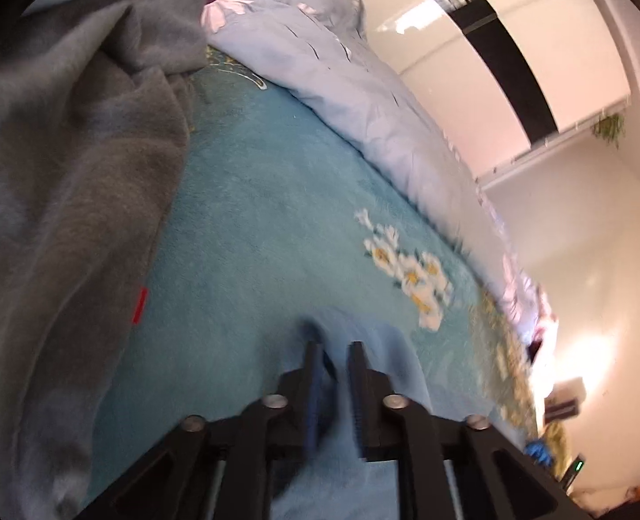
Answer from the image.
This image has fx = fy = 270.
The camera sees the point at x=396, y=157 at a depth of 401 mm.
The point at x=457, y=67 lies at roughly 1165 mm from the camera.
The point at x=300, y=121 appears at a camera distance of 324 mm.
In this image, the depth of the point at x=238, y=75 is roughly 280 mm.
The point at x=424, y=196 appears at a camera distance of 443 mm.
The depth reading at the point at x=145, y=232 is 102 mm.
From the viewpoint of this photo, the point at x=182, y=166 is 128 mm away.
